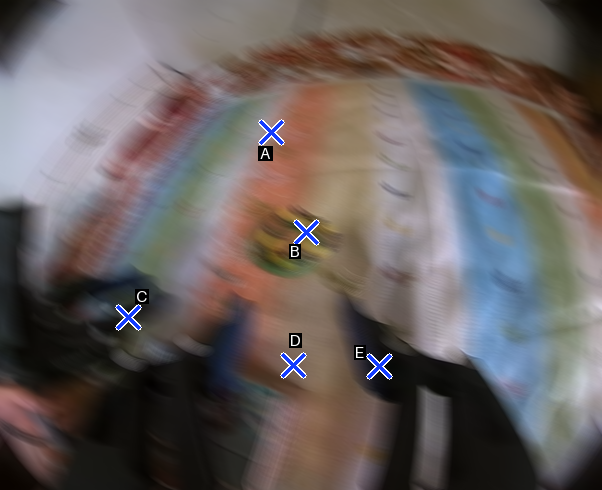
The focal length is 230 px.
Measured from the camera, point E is 6.7 cm away.
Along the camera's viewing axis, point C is 11.7 cm out.
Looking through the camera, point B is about 28.1 cm away.
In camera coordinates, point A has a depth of 44.1 cm.
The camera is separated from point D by 20.0 cm.
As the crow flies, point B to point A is 28.2 cm.
